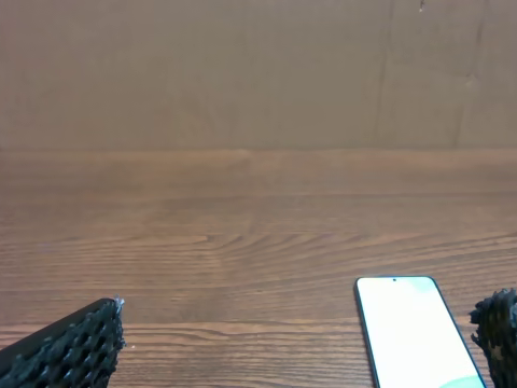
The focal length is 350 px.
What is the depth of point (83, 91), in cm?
57.0
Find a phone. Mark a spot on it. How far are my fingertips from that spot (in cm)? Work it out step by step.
Where the fingertips would meet: at (289, 318), depth ≈ 9.5 cm
Phone: at (419, 357), depth ≈ 26.0 cm
Forward = object depth − fingertip depth = 26.0 − 9.5 = 16.5 cm
Right of the fingertips ≈ 9.6 cm
Down from the fingertips ≈ 8.8 cm
Straight-line distance = √(forward² + right² + down²) = √(16.5² + 9.6² + 8.8²) = 21.0 cm
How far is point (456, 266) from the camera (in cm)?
35.5
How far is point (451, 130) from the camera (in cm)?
61.5
